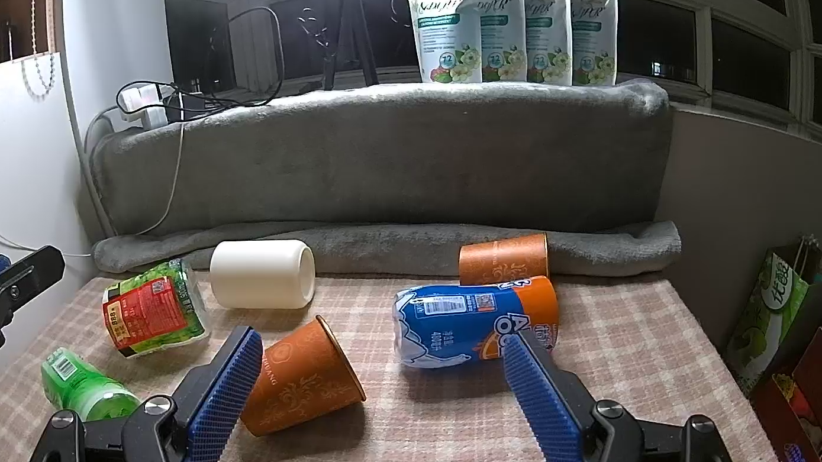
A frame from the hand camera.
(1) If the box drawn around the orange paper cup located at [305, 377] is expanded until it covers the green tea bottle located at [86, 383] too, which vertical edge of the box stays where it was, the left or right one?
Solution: right
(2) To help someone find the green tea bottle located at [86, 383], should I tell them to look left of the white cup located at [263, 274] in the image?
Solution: yes
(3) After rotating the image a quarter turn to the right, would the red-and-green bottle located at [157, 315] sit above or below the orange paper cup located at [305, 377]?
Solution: above
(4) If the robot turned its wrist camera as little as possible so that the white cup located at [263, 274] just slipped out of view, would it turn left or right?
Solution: right
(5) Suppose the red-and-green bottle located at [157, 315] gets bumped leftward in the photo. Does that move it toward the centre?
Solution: no
